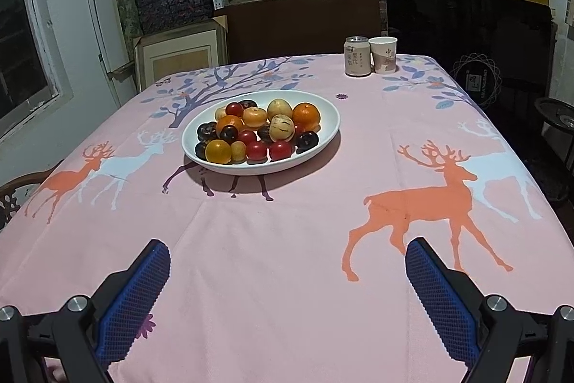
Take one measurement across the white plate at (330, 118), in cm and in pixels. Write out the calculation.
Actual span ≈ 25.1 cm
Edges: (182, 145), (339, 119)
Apparent span = √((339 − 182)² + (145 − 119)²) = 159 px
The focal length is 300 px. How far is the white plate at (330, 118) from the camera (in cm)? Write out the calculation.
Depth = focal length × actual span / apparent span = 300 × 25.1 / 159 = 47.4 cm
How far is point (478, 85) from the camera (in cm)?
128.6
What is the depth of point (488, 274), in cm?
22.1
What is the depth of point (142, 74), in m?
1.640
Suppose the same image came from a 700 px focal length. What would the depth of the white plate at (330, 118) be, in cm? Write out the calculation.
Depth = focal length × actual span / apparent span = 700 × 25.1 / 159 = 110.5 cm
